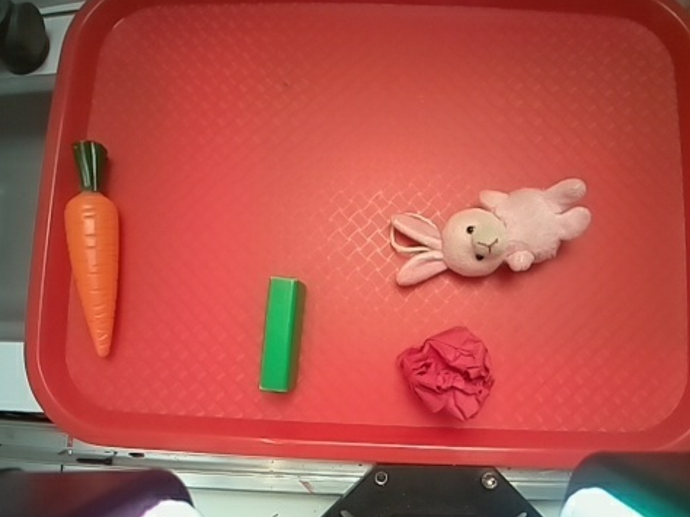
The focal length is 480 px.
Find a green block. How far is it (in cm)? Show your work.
Location: (283, 335)
Opposite edges: (275, 391), (288, 278)
Size in pixels = √((288 − 275)² + (391 − 278)²) = 114 px
True size ≈ 6.3 cm
Distance = focal length × true size ÷ size in pixels = 480 × 6.3 ÷ 114 = 26.5 cm
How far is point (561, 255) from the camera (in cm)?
29.1
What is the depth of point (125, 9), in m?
0.308
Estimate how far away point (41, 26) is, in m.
0.309
